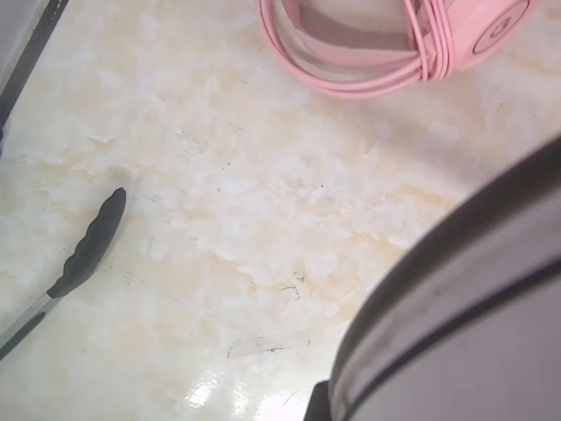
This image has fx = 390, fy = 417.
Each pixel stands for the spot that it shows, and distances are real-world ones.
Operator: Measure the point at x=197, y=33 to the point at x=94, y=412, straight line.
Robot: The Euclidean distance from the point at x=197, y=33 to the point at x=94, y=412 measures 31.2cm.
Operator: Measure the point at x=98, y=224 to the point at x=86, y=147, straight line.
Robot: The Euclidean distance from the point at x=98, y=224 to the point at x=86, y=147 measures 7.9cm.
Operator: Measure the point at x=19, y=309 to the point at x=515, y=102, straight line.
Robot: The Euclidean distance from the point at x=19, y=309 to the point at x=515, y=102 measures 45.6cm.
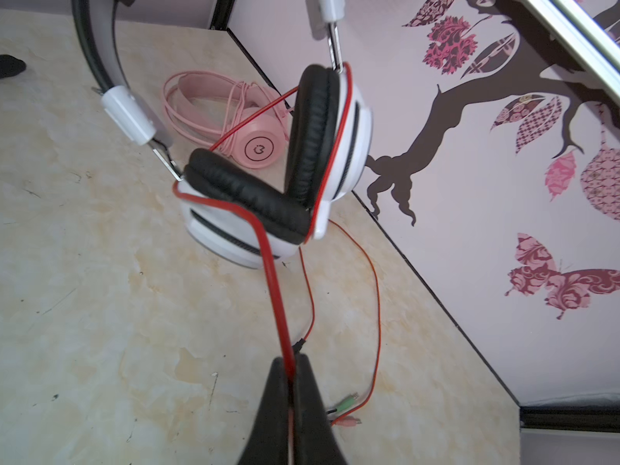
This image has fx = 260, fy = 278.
Operator: Measure the point at x=128, y=326 to the point at x=5, y=218, straight line.
Robot: The Euclidean distance from the point at x=128, y=326 to the point at x=5, y=218 measures 16.7cm.
Operator: Measure the point at x=6, y=398 to the point at x=300, y=410, straight line.
Robot: The Euclidean distance from the point at x=6, y=398 to the point at x=300, y=410 measures 30.4cm.
Operator: Measure the point at x=520, y=279 to the point at x=342, y=254, straight line.
Robot: The Euclidean distance from the point at x=520, y=279 to the point at x=342, y=254 measures 38.5cm.
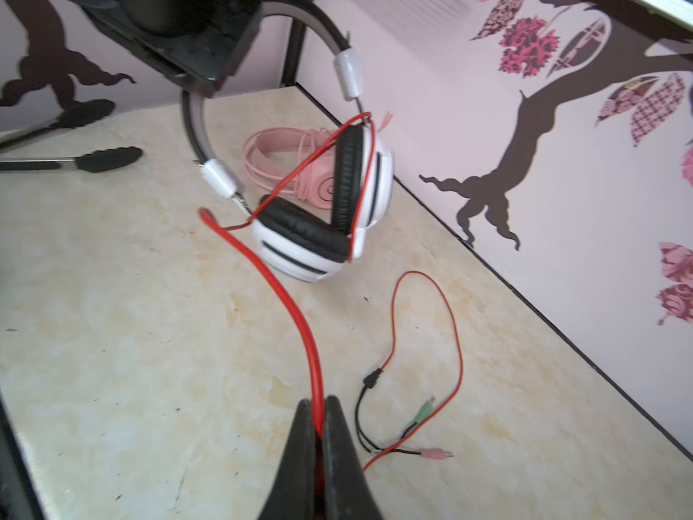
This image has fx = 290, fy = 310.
Operator: Measure the point at x=464, y=225 to the point at x=189, y=448, straight line.
Robot: The Euclidean distance from the point at x=464, y=225 to the point at x=189, y=448 measures 64.0cm.
Operator: Measure the point at x=56, y=260 to the point at x=341, y=362, straight line.
Robot: The Euclidean distance from the point at x=56, y=260 to the point at x=341, y=362 measures 39.2cm.
Operator: Measure the point at x=361, y=365 to the point at x=215, y=501, straight line.
Robot: The Euclidean distance from the point at x=361, y=365 to the point at x=215, y=501 measures 22.0cm.
